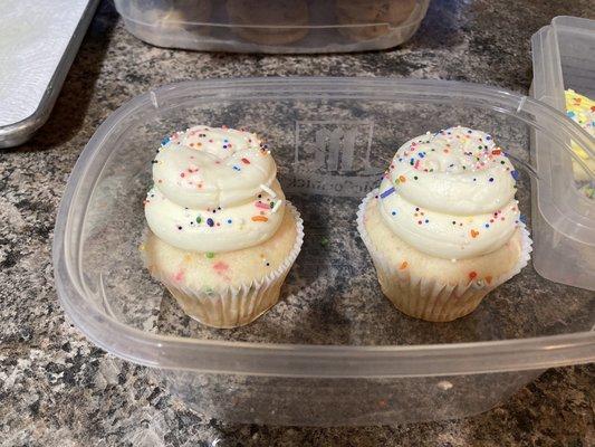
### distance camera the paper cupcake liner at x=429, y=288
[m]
Somewhere near 0.380 meters.

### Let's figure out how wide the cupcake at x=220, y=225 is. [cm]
Somewhere near 6.4 centimeters.

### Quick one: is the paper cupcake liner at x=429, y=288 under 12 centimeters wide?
yep

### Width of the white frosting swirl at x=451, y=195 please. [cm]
Just about 5.7 centimeters.

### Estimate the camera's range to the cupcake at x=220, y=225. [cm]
Roughly 36.2 centimeters from the viewpoint.

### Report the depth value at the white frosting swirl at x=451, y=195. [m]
Roughly 0.365 meters.

